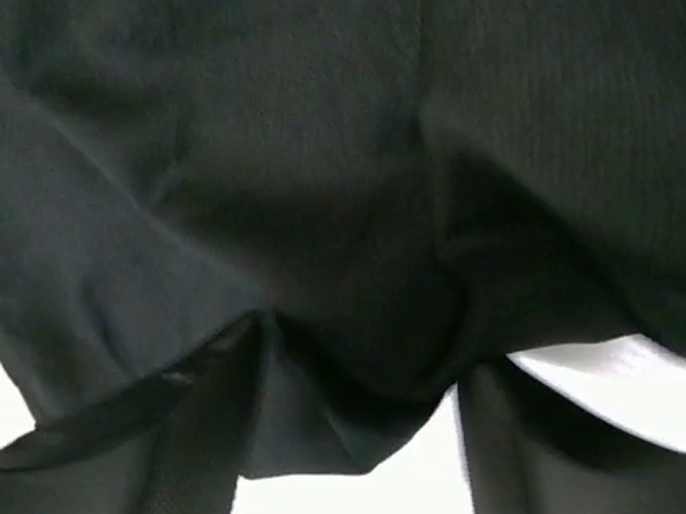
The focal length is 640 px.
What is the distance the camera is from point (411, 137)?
0.125m

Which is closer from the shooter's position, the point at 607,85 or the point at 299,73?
the point at 607,85

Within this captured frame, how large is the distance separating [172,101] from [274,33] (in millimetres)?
28

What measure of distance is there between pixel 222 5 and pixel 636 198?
0.089 meters

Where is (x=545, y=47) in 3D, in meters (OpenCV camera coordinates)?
(0.035, -0.036, 0.106)

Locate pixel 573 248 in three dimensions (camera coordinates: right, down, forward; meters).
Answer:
(0.043, -0.002, 0.117)

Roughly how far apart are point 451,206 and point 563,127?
27 mm

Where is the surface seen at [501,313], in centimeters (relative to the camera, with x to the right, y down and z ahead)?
(3.2, 1.1, 12.7)

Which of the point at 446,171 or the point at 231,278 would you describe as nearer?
the point at 446,171

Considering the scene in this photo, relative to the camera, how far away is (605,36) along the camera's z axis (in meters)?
0.103

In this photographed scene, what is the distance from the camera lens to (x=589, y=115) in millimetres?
106

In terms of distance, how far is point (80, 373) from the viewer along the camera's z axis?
19.4 centimetres

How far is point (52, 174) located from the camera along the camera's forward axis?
0.168 meters

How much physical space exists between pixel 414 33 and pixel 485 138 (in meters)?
0.025

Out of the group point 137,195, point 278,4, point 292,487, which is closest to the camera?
point 278,4

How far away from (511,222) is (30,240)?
0.133 m

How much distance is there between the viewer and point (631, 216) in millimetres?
109

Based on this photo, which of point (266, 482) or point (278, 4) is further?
point (266, 482)

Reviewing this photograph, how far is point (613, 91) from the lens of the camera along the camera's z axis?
0.104 meters

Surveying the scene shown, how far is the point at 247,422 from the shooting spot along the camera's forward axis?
0.425 ft

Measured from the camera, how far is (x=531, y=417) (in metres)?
0.085

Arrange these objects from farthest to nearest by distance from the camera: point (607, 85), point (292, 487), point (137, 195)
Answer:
1. point (292, 487)
2. point (137, 195)
3. point (607, 85)
